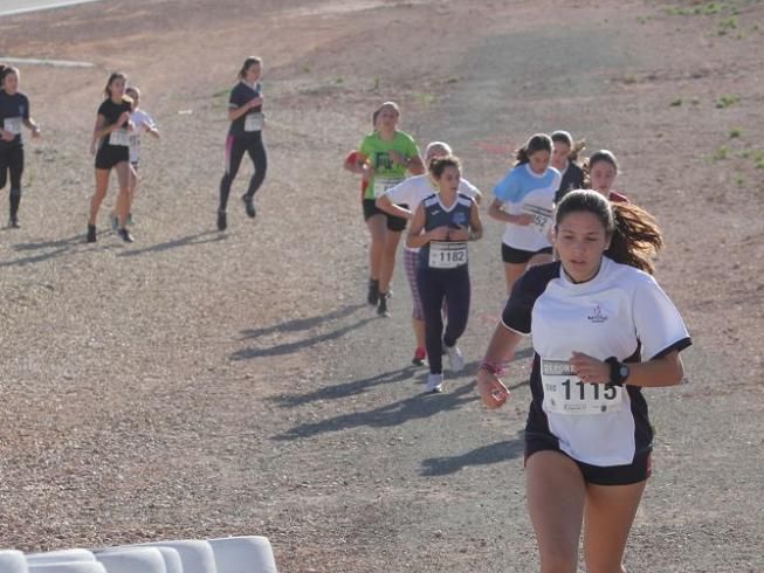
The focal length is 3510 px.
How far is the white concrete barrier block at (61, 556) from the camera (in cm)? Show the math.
Edges: (27, 559), (94, 554)
Actual size ≈ 19.3 cm
Size in the image = √((94 − 27)² + (559 − 554)²) = 67 px
Distance from the camera = focal length × actual size / size in the image = 3510 × 19.3 / 67 = 1011.1 cm
